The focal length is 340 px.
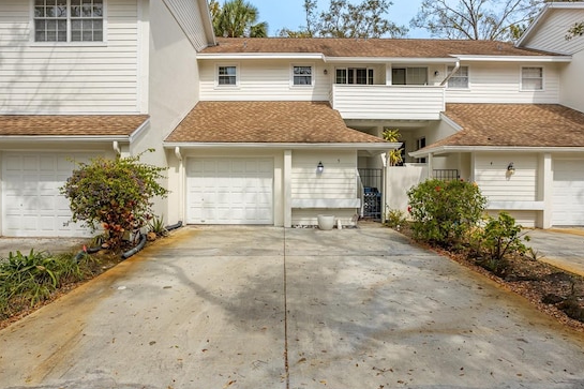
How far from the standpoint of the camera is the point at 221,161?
33.4 feet

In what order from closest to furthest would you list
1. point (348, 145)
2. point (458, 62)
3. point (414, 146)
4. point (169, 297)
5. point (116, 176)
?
point (169, 297)
point (116, 176)
point (348, 145)
point (458, 62)
point (414, 146)

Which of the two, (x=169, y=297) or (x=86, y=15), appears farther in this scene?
(x=86, y=15)

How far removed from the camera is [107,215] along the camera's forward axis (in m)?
6.32

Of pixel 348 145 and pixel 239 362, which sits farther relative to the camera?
pixel 348 145

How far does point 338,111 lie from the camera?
12.4 m

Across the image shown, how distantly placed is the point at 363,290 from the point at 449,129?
9.20 metres

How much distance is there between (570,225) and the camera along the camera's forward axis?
1080 centimetres

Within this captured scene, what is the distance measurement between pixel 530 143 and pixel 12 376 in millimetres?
12478

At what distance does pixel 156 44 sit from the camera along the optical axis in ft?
28.3

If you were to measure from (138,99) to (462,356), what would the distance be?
842 centimetres

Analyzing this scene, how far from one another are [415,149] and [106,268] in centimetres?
1337

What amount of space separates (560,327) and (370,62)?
11202 millimetres

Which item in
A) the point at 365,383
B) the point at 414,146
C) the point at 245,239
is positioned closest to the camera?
the point at 365,383

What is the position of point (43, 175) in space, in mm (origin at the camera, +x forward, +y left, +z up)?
(8018, 6072, 476)

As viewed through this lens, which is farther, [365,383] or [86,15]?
[86,15]

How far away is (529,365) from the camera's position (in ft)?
9.90

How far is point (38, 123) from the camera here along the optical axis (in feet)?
25.8

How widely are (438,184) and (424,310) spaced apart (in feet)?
13.3

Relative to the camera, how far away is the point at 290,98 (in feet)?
43.7

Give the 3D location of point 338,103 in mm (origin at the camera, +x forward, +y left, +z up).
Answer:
(12566, -1707, 3416)

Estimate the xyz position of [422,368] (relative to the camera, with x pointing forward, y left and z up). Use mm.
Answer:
(2933, -1096, -1457)

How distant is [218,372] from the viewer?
283 cm
